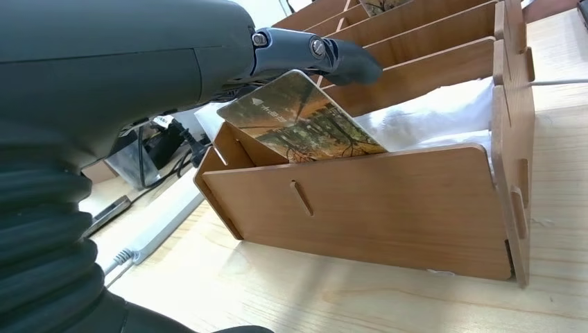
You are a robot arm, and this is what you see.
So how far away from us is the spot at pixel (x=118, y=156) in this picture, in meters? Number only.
0.569
